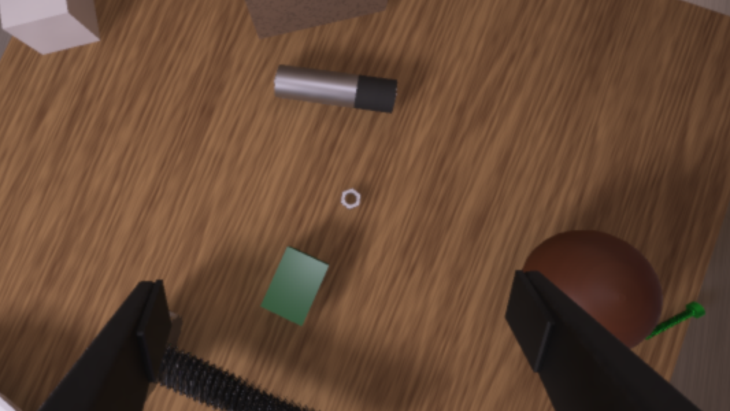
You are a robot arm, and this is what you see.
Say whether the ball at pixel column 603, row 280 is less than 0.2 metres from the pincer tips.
yep
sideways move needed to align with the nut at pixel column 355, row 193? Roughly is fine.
2 centimetres right to line up with the nut at pixel column 355, row 193.
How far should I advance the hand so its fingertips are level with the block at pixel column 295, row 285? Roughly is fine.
Close to 9 centimetres.
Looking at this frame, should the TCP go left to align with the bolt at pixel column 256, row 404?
yep
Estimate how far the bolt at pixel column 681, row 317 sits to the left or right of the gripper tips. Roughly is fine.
From here, 18 centimetres right.
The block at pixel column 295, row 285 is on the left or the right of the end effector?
left
